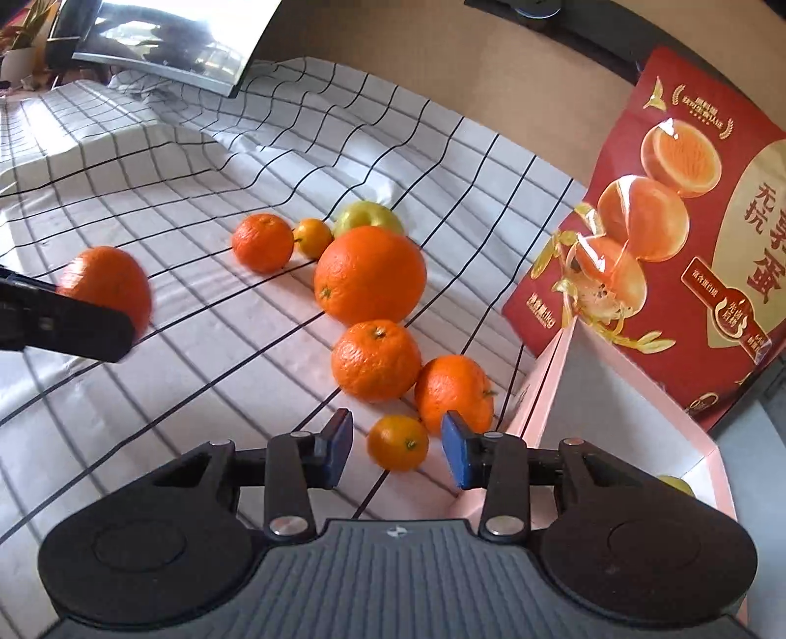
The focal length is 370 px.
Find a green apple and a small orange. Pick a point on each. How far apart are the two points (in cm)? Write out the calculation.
Green apple: at (369, 216), depth ≈ 27.6 cm
Small orange: at (398, 442), depth ≈ 16.2 cm
Gap in the image plane ≈ 14.2 cm
Depth gap = 27.6 - 16.2 = 11.4 cm
Total distance = √(gap in the image plane² + depth gap²) = √(14.2² + 11.4²) = 18.2 cm
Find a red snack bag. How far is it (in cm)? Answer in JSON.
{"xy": [688, 221], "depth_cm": 21.7}
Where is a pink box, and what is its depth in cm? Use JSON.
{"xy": [555, 373], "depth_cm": 18.6}
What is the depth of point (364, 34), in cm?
35.8
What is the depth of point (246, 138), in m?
0.379
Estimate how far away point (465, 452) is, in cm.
9.5
